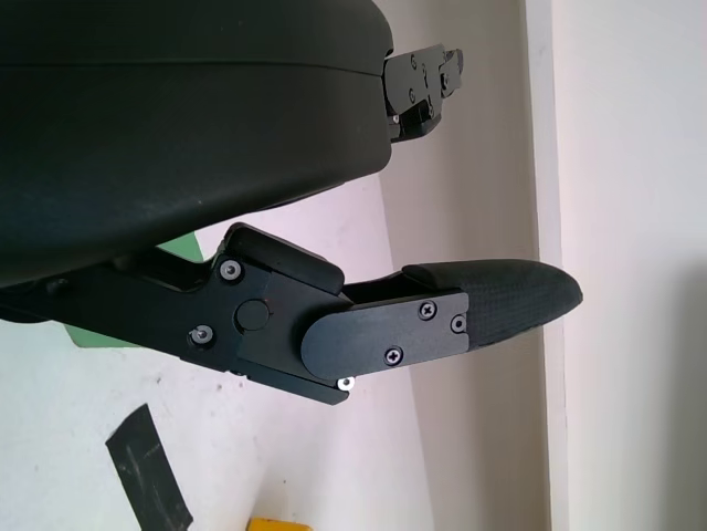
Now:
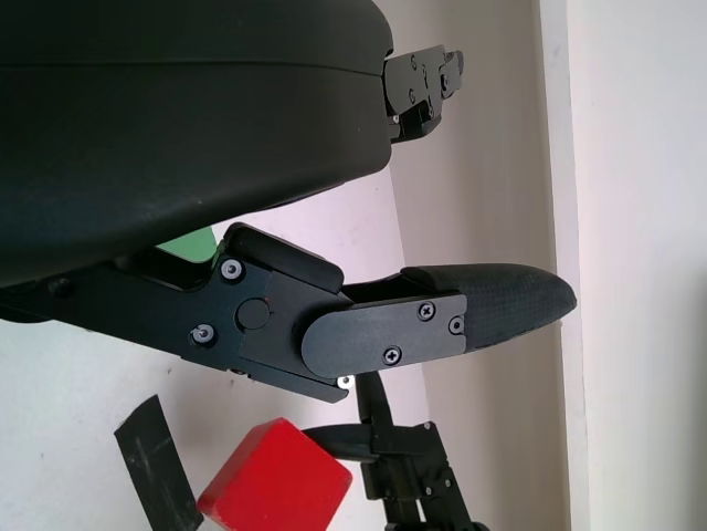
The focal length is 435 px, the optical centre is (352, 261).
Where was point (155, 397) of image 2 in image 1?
[144, 406]
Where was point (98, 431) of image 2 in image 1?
[91, 442]
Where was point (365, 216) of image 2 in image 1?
[353, 217]
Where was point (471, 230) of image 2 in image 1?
[457, 231]
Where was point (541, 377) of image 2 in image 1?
[524, 374]
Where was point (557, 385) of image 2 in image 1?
[539, 382]
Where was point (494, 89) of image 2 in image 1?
[481, 92]
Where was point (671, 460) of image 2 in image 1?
[645, 454]
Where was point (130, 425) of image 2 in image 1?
[121, 434]
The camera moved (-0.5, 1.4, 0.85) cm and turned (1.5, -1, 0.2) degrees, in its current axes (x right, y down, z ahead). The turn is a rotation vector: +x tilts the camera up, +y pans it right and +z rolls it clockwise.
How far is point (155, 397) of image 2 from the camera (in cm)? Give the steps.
In image 1: (144, 406)
Lens distortion: small
Without the rotation = (144, 406) rotated by (-1.5, 1, -0.2) degrees = (152, 418)
Shift in y = 418 - 397 = 21 px
Pixels from centre = 418 - 261 = 157 px
Depth = (focal length × move down - pixels from centre × move ahead) / shift = (435 × 1.4 - 157 × 0.85) / 21 = (609 - 133.45) / 21 = 475.55 / 21 = 22.6 cm
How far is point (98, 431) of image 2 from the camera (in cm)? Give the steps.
In image 1: (91, 442)
Lens distortion: small
Without the rotation = (91, 442) rotated by (-1.5, 1, -0.2) degrees = (99, 454)
Shift in y = 454 - 431 = 23 px
Pixels from centre = 454 - 261 = 193 px
Depth = (focal length × move down - pixels from centre × move ahead) / shift = (435 × 1.4 - 193 × 0.85) / 23 = (609 - 164.05) / 23 = 444.95 / 23 = 19.3 cm
